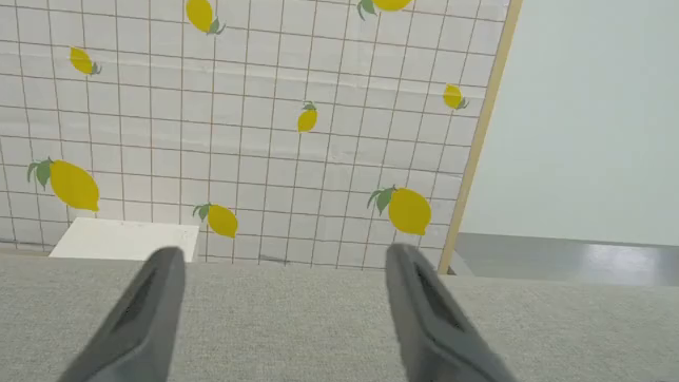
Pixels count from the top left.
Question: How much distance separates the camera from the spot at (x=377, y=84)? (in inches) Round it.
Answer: 34

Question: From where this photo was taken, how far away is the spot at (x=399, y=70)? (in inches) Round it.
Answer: 34

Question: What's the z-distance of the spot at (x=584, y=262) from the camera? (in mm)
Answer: 1312

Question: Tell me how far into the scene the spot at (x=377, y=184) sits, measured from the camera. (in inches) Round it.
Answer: 37

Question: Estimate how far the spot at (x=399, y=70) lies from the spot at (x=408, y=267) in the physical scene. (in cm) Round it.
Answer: 78

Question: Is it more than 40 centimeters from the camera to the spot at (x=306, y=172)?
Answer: Yes.

